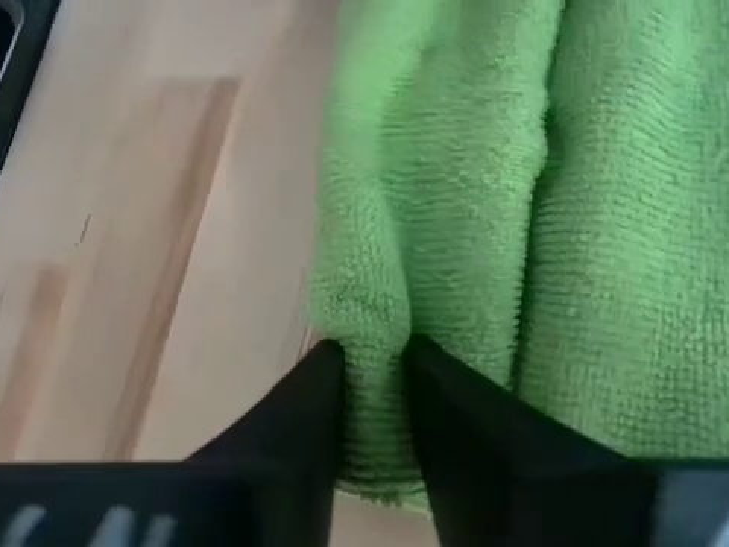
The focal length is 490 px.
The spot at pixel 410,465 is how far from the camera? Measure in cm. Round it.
Its depth is about 10 centimeters.
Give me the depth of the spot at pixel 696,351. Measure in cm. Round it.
Estimated at 10 centimeters.
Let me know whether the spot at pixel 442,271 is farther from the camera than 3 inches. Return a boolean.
true
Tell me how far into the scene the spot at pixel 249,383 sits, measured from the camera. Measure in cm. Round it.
I'd estimate 12 centimeters.
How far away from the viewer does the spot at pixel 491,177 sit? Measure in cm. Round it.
Depth: 11 centimeters.
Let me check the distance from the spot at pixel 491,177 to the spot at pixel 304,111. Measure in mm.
Just about 52 millimeters.
